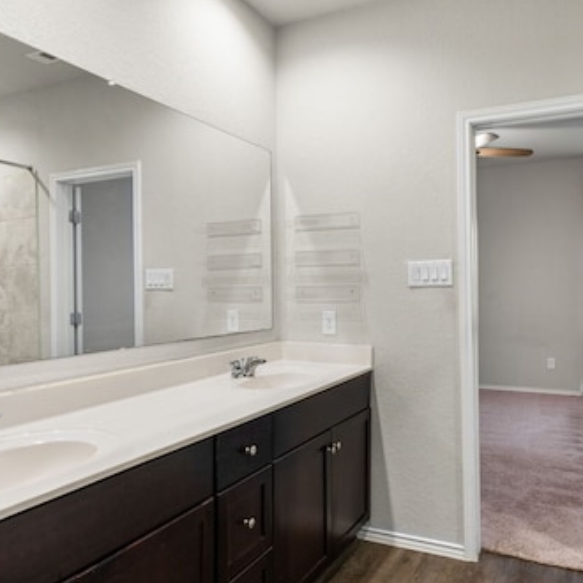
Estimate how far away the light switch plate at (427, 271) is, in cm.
239.5
